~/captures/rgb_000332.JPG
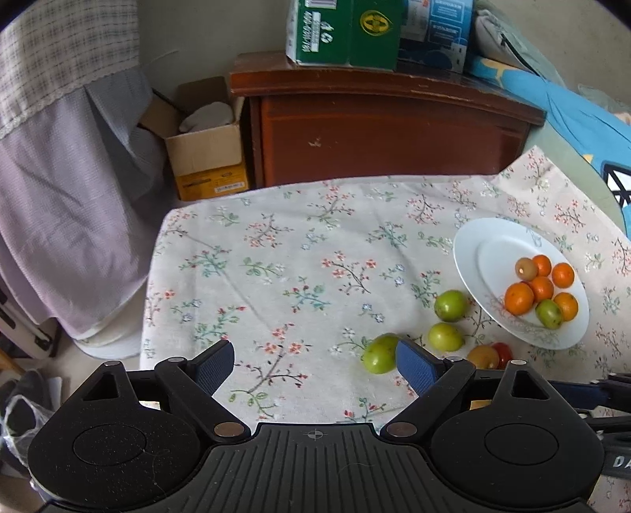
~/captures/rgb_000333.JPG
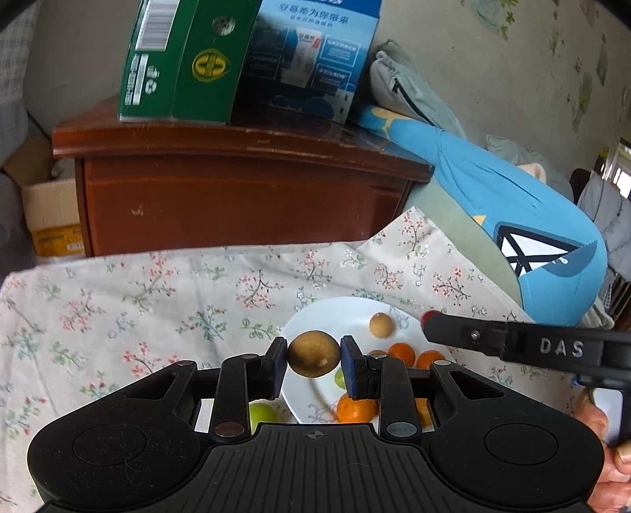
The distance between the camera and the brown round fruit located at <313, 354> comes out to 141 mm.
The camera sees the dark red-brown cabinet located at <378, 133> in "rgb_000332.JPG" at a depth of 347 mm.
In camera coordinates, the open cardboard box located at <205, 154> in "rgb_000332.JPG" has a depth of 430 mm.
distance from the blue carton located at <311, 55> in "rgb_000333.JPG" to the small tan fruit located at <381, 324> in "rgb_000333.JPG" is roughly 470 mm
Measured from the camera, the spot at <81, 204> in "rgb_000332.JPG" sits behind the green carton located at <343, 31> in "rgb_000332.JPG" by 96 mm.
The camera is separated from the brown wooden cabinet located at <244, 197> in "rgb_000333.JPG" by 327 mm.
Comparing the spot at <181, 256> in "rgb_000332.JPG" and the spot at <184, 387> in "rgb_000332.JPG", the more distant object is the spot at <181, 256> in "rgb_000332.JPG".
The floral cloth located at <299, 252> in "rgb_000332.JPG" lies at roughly 311 mm from the camera.
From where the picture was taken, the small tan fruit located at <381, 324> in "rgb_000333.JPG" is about 316 mm away.
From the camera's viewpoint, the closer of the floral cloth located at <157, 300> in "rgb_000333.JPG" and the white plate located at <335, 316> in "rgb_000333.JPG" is the floral cloth.
